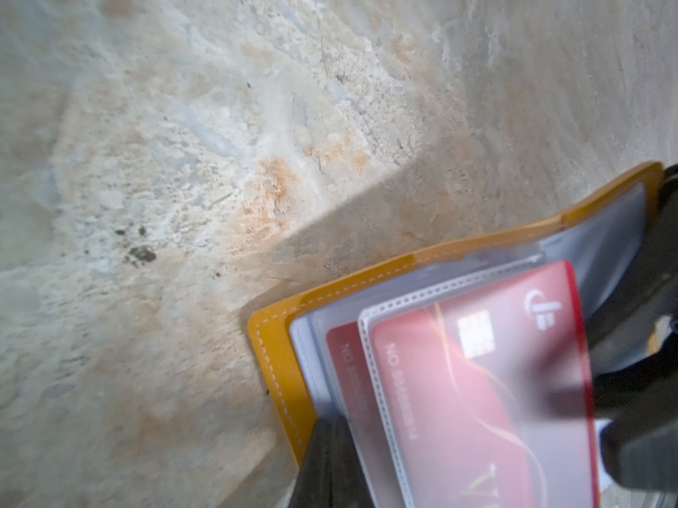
Is distance camera to the spot at pixel <395, 367> smaller than 0.033 m? True or false?
False
Along the viewing direction, how far away is the spot at pixel <304, 301>?
0.088 m
How far does the spot at pixel <44, 483> sit from the spot at pixel <395, 367>?
0.090 m
How far back from the lens is the spot at pixel <115, 484>?
0.069 m
Please tell me the depth of the spot at pixel <28, 114> as seen from the camera.
0.067 m
What's the z-distance of the spot at pixel <44, 483> from the camera?
0.063 m
I'm wondering how far the spot at pixel <28, 114> is from the spot at pixel <115, 484>.
0.090 m
